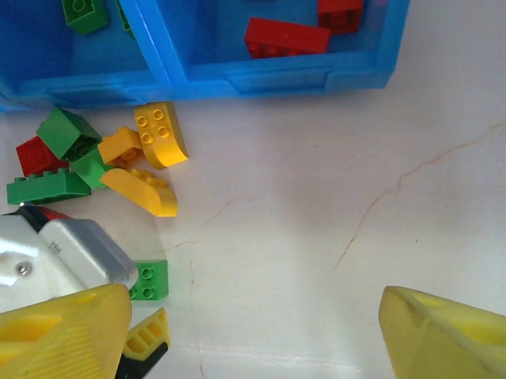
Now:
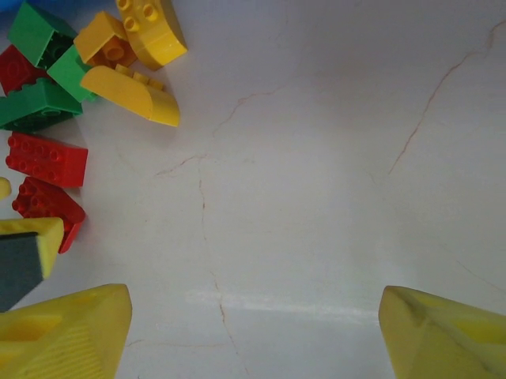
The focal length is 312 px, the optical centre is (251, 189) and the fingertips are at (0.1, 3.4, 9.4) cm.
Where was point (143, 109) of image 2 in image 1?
[153, 208]
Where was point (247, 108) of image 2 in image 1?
[232, 209]
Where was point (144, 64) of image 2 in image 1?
[151, 164]
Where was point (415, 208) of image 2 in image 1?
[352, 295]
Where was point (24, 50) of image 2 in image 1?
[50, 144]
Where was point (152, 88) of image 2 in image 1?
[159, 188]
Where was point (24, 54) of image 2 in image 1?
[50, 147]
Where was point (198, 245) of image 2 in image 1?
[185, 314]
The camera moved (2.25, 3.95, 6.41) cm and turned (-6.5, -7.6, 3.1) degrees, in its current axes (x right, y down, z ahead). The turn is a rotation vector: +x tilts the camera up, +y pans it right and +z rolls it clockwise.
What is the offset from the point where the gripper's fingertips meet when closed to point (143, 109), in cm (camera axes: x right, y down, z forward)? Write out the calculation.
In image 1: (153, 208)
Lens distortion: small
Without the rotation = (153, 208) rotated by (6.5, 7.6, -3.1) degrees = (197, 176)
Parallax in y = 176 - 109 = 67 px
Pixels from centre = 176 - 189 = -13 px
Depth = (focal length · move down - pixels from centre · move ahead) / parallax = (312 · 3.95 - (-13) · 6.41) / 67 = (1232.4 - (-83.33)) / 67 = 1315.73 / 67 = 19.6 cm
Right of the camera = (x - centre x) · depth / focal length = (143 - 251) · 19.6 / 312 = -6.8 cm
Down from the camera = (y - centre y) · depth / focal length = (109 - 189) · 19.6 / 312 = -5.0 cm
From the fingertips = (right, down, depth) - fingertips = (-6.8, -5.0, 19.6) - (0.1, 3.4, 9.4) = (-6.9, -8.4, 10.2) cm
Is that point where the fingertips would close? no
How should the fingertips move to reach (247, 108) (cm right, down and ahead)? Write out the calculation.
In image 1: (232, 209)
Lens distortion: small
Without the rotation = (232, 209) rotated by (6.5, 7.6, -3.1) degrees = (274, 173)
Parallax in y = 173 - 108 = 65 px
Pixels from centre = 173 - 189 = -16 px
Depth = (focal length · move down - pixels from centre · move ahead) / parallax = (312 · 3.95 - (-16) · 6.41) / 65 = (1232.4 - (-102.56)) / 65 = 1334.96 / 65 = 20.5 cm
Right of the camera = (x - centre x) · depth / focal length = (247 - 251) · 20.5 / 312 = -0.3 cm
Down from the camera = (y - centre y) · depth / focal length = (108 - 189) · 20.5 / 312 = -5.3 cm
From the fingertips = (right, down, depth) - fingertips = (-0.3, -5.3, 20.5) - (0.1, 3.4, 9.4) = (-0.4, -8.7, 11.1) cm
Is that point where the fingertips would close? no
